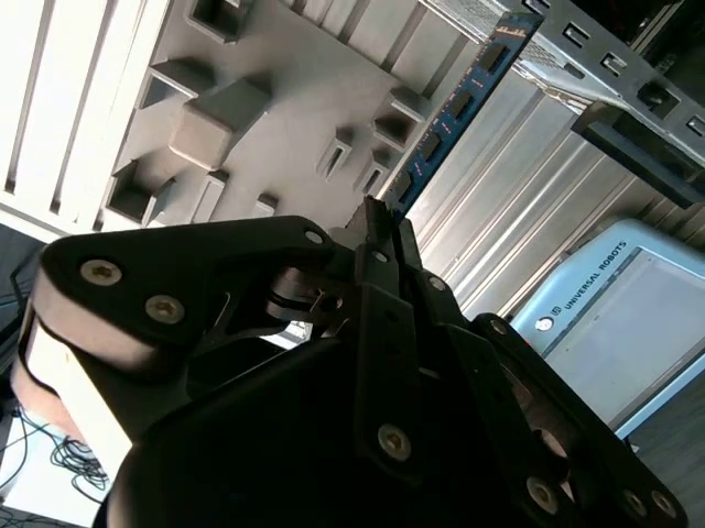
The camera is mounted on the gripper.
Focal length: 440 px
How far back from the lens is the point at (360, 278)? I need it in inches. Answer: 4.3 in
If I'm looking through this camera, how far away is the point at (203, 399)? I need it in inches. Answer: 2.6 in
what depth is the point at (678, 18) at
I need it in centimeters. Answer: 30.9 cm
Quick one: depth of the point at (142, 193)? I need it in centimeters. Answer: 38.9 cm
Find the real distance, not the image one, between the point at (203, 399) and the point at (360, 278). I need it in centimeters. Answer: 5.3 cm
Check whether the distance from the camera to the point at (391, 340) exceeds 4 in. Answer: no
